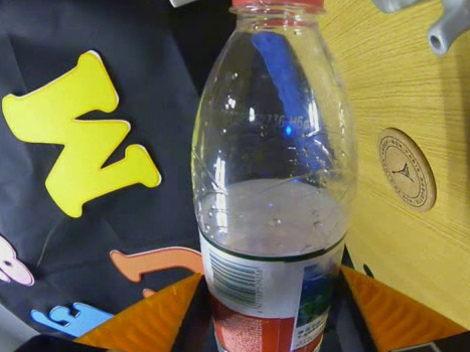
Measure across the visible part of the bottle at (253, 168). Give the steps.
Real size: about 5.5 cm
Edge pixels: (192, 168), (355, 168)
Size in the image = 355 - 192 = 163 px
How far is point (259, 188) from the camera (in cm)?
9.6
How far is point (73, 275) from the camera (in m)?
0.702
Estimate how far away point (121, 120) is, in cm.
58.9
